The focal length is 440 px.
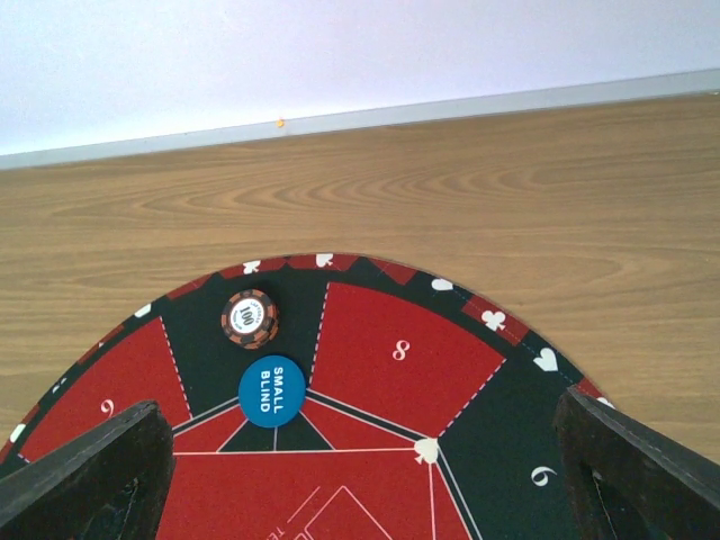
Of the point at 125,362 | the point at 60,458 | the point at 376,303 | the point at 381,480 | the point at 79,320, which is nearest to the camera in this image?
the point at 60,458

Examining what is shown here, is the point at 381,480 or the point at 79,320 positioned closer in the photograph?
the point at 381,480

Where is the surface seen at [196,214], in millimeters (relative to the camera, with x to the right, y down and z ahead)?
(-145, -50, 384)

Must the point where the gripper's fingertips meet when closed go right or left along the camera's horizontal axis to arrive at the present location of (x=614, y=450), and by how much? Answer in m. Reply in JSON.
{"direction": "right", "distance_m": 0.043}

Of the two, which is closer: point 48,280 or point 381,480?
point 381,480

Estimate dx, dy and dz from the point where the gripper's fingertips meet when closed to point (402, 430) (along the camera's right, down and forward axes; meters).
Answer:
(0.025, 0.067, 0.182)

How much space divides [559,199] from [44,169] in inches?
19.40

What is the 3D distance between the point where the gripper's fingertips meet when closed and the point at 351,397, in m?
0.203

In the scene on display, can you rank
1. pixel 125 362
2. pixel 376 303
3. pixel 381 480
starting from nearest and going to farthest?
pixel 381 480 < pixel 376 303 < pixel 125 362

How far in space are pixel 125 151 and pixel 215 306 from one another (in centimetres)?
21.4

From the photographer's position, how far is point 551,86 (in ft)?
1.198

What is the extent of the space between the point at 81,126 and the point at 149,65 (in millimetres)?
128

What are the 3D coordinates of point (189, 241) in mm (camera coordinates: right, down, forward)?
(-147, -26, 374)

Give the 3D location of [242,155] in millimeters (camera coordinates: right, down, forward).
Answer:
(-108, -105, 399)

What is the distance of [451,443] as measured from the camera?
10.59 inches

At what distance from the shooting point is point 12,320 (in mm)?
381

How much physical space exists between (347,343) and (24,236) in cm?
34.3

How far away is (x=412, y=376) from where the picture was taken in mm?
290

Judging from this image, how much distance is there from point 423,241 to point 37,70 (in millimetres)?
347

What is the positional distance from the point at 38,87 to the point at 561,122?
44.2 cm

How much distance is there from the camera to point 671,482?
62 mm

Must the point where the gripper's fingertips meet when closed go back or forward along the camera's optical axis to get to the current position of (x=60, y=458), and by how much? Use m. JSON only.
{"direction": "back", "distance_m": 0.029}

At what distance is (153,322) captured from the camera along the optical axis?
0.348 meters

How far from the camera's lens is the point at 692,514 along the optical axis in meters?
0.058

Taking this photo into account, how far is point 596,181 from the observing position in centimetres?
31.8

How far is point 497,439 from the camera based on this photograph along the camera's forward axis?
264 mm

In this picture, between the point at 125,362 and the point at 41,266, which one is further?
the point at 41,266
